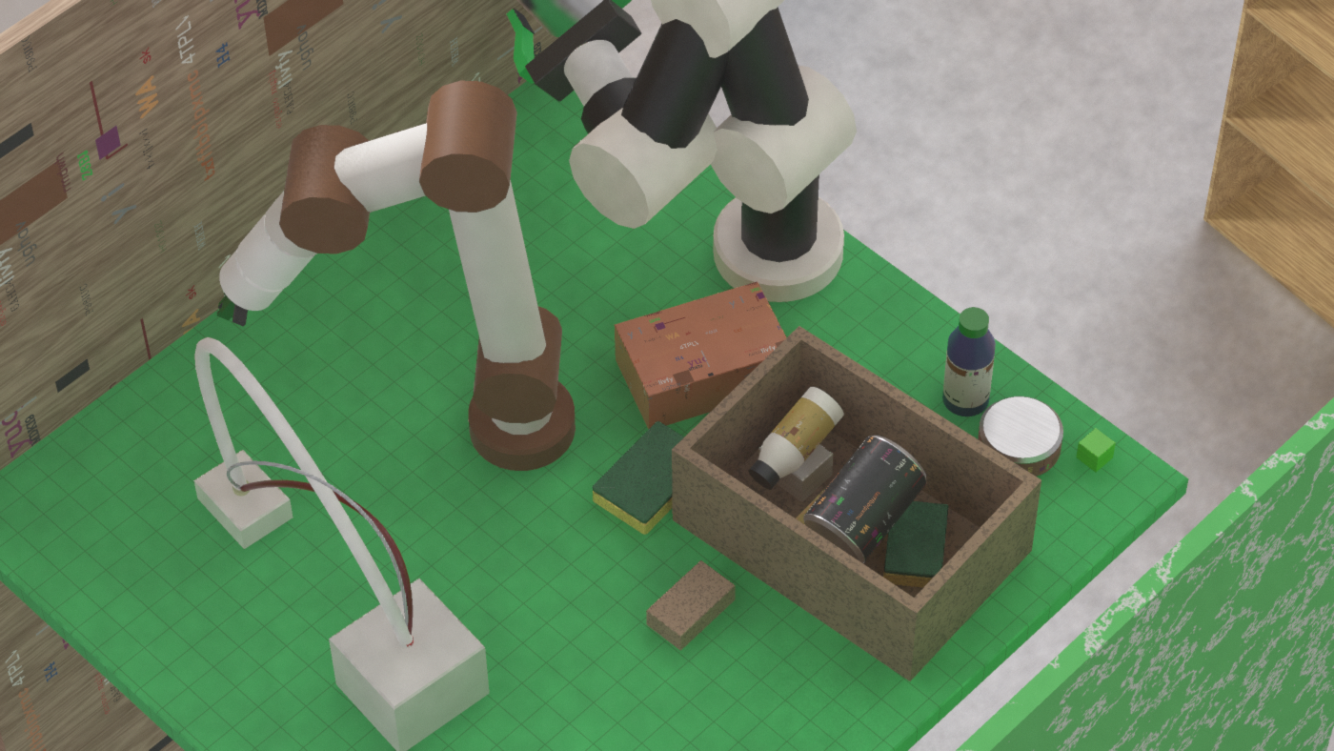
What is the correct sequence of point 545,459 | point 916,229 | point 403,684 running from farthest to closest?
point 916,229
point 545,459
point 403,684

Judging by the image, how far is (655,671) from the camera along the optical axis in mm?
3224

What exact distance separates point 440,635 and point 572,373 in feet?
1.33

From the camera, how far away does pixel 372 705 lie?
3154 mm

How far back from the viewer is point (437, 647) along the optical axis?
10.305 feet

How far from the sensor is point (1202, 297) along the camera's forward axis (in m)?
4.72

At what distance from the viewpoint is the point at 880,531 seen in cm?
320.6

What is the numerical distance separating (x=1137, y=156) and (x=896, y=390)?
1.70 meters

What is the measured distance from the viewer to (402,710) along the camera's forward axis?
3113mm

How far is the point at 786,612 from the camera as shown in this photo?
326.5cm

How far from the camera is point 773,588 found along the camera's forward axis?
328.1 cm

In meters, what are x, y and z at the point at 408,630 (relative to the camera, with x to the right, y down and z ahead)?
(-0.244, 0.241, 3.127)

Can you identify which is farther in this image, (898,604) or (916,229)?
(916,229)

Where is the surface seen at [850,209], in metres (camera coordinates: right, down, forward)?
(0.267, -0.242, 4.824)

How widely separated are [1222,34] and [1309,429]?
227.8 centimetres

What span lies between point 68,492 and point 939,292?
170.9cm
